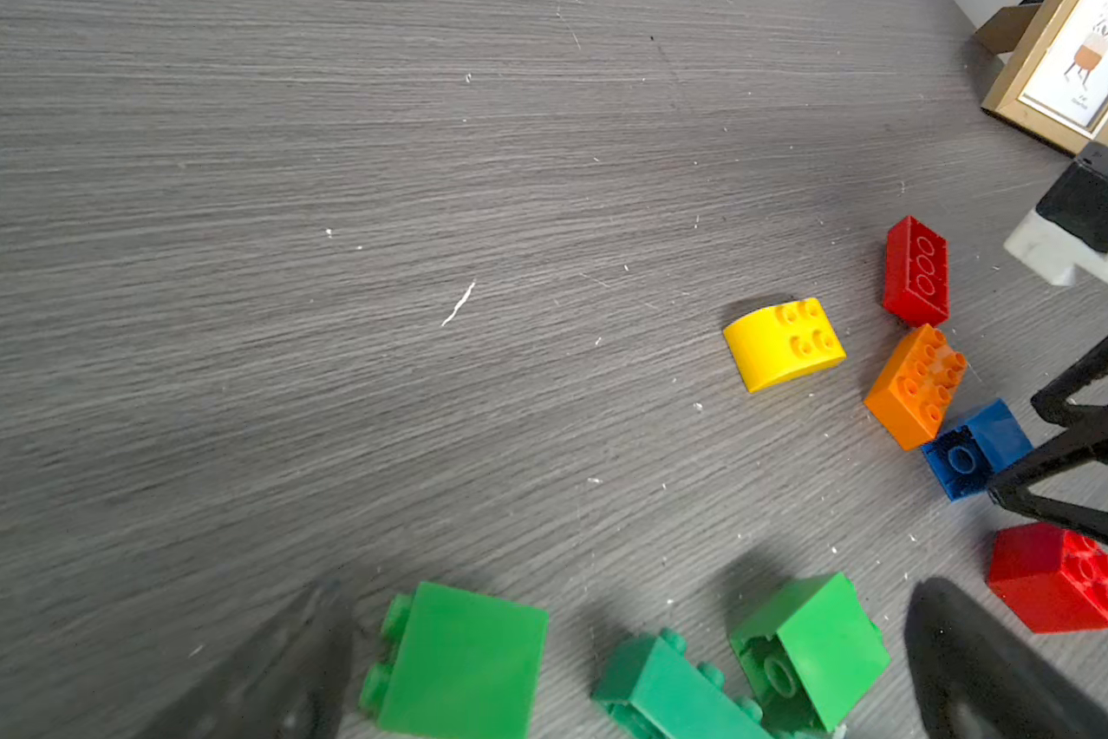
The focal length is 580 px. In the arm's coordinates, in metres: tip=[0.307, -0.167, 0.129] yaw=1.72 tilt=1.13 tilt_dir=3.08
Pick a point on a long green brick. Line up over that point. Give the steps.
Long green brick: pixel (665, 699)
Going straight down, the gripper lands at: (495, 662)
Gap right in the image ≈ 0.053 m
Gap up in the image ≈ -0.007 m
Image right, in the arm's axes = (cos(yaw), sin(yaw)) = (cos(1.72), sin(1.72)) = (-0.149, 0.989)
Image up, in the arm's axes = (-sin(yaw), cos(yaw)) = (-0.989, -0.149)
Move = gap right * image right + gap up * image up = 0.053 * (-0.149, 0.989) + (-0.007) * (-0.989, -0.149) = (-0.001, 0.053) m
Target = tip + move = (0.307, -0.167) + (-0.001, 0.053) = (0.306, -0.114) m
Length of the move = sqrt((-0.001)^2 + 0.053^2) = 0.053 m
Lined up before moving (within 0.02 m)? 0.053 >= 0.02, so no
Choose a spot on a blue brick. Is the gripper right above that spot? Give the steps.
Blue brick: pixel (982, 442)
Going straight down, the gripper lands at: (495, 662)
Gap right in the image ≈ 0.226 m
Gap up in the image ≈ 0.091 m
Image right, in the arm's axes = (cos(yaw), sin(yaw)) = (cos(1.72), sin(1.72)) = (-0.149, 0.989)
Image up, in the arm's axes = (-sin(yaw), cos(yaw)) = (-0.989, -0.149)
Move = gap right * image right + gap up * image up = 0.226 * (-0.149, 0.989) + 0.091 * (-0.989, -0.149) = (-0.124, 0.210) m
Target = tip + move = (0.307, -0.167) + (-0.124, 0.210) = (0.183, 0.043) m
Length of the move = sqrt((-0.124)^2 + 0.210^2) = 0.244 m
Lined up (within 0.02 m)? 0.244 >= 0.02, so no
